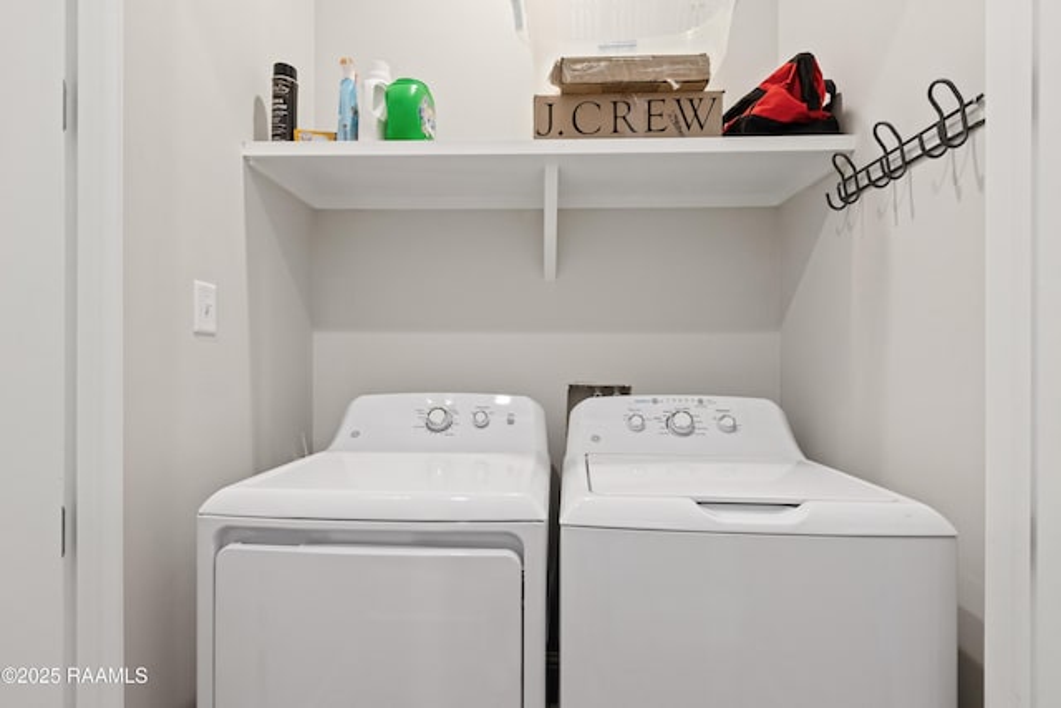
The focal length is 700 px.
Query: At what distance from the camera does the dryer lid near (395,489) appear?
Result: 1.22 metres.
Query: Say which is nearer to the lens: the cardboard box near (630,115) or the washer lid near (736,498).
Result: The washer lid.
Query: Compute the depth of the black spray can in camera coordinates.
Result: 1.61 metres.
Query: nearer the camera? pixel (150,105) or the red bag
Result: Pixel (150,105).
